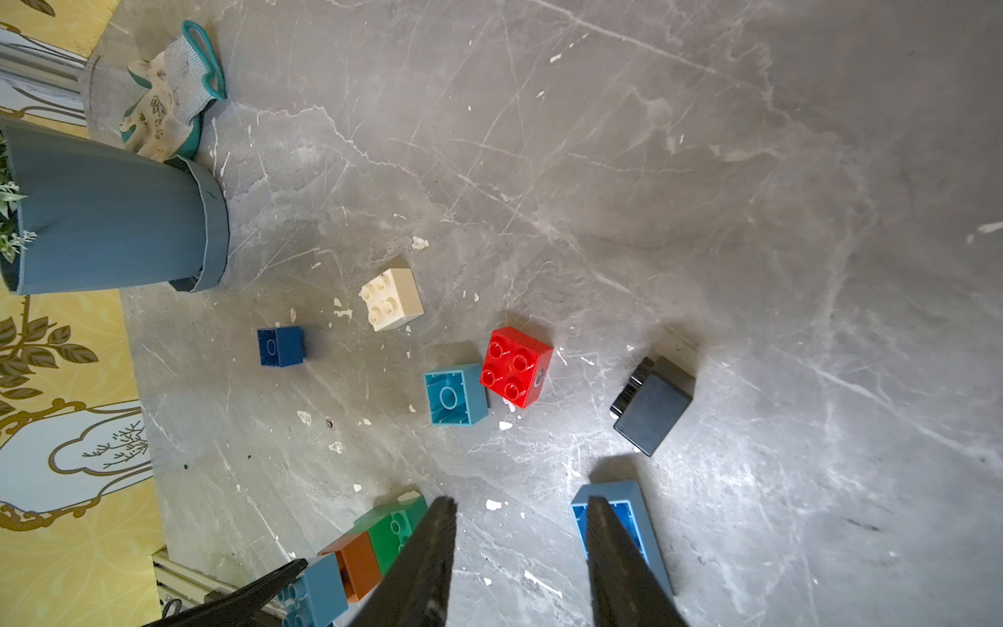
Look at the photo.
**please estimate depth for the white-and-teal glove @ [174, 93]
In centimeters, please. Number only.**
35.7

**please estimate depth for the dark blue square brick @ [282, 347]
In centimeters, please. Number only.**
30.3

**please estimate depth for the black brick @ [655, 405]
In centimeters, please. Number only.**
15.0

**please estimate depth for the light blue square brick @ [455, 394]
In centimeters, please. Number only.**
21.4

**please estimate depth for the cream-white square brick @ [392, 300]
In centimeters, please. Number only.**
23.5

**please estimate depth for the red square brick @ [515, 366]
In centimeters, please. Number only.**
19.4

